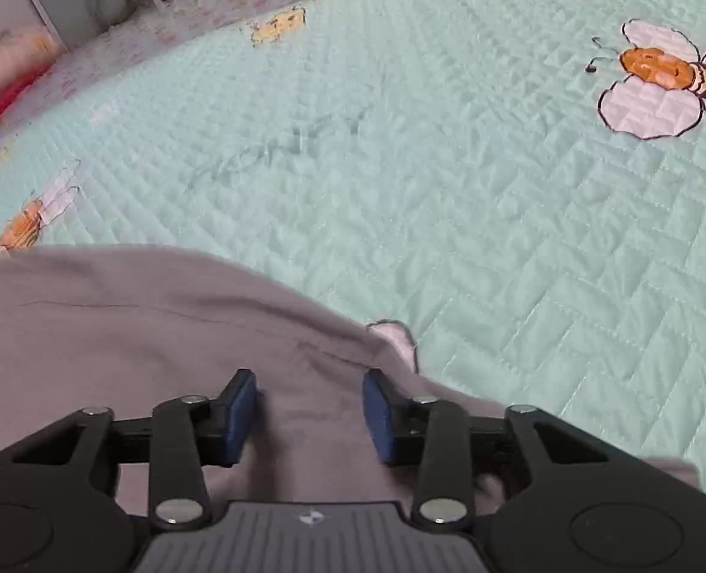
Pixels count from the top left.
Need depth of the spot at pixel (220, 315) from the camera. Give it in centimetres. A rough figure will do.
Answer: ~17 centimetres.
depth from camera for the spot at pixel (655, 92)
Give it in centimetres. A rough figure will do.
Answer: ~22 centimetres.
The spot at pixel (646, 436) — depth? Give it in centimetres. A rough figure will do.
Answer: ~12 centimetres.
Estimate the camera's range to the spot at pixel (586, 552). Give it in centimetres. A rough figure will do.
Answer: ~5 centimetres.
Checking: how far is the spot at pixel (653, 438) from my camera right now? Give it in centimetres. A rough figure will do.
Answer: ~12 centimetres.
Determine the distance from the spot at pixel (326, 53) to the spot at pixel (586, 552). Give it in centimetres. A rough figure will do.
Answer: ~49 centimetres.
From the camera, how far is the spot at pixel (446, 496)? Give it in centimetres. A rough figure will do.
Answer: ~6 centimetres.
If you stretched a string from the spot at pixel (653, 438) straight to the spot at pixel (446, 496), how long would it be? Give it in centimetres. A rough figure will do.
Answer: ~10 centimetres.
